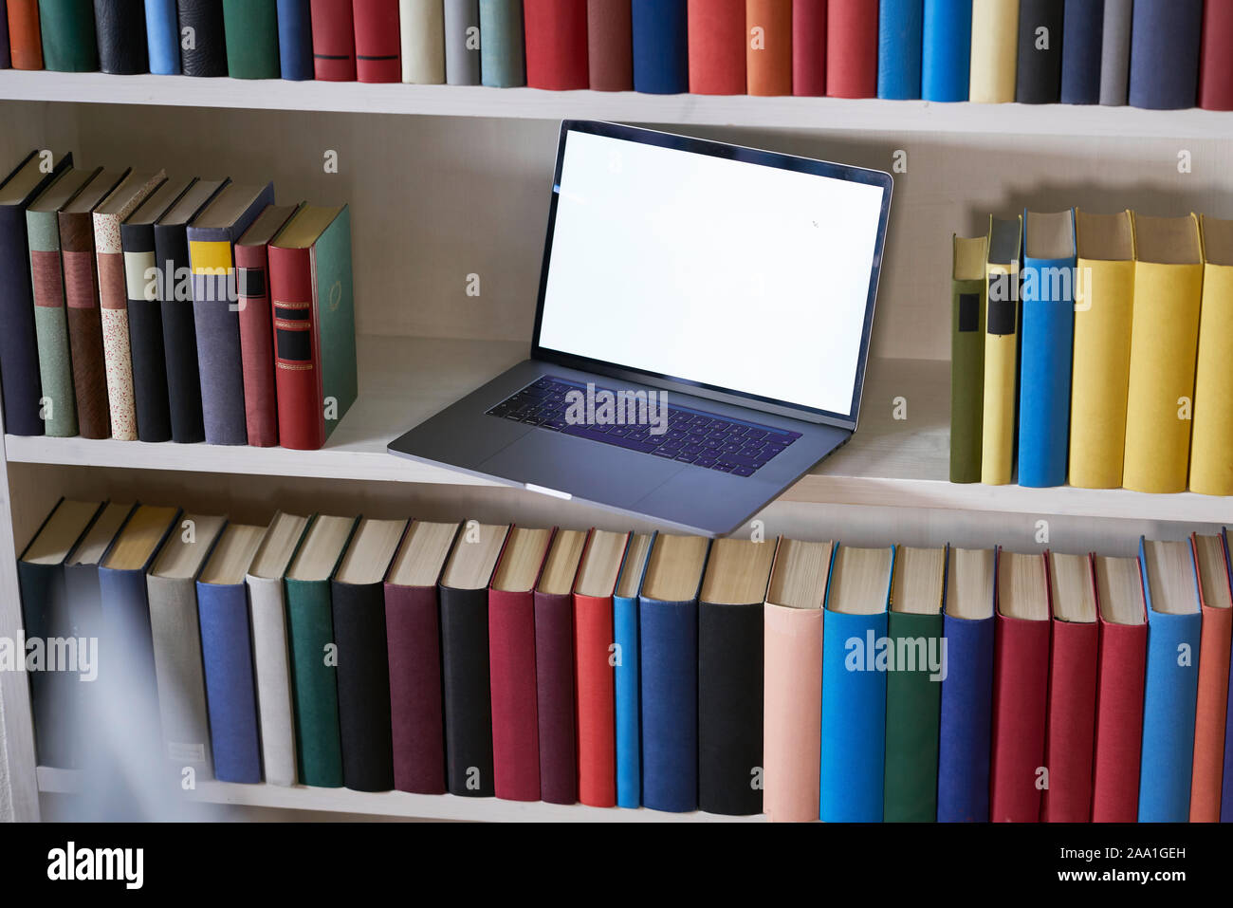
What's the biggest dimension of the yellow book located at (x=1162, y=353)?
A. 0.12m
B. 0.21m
B
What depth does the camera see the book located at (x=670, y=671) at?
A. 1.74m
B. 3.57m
A
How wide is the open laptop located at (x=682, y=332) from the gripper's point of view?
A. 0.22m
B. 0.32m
B
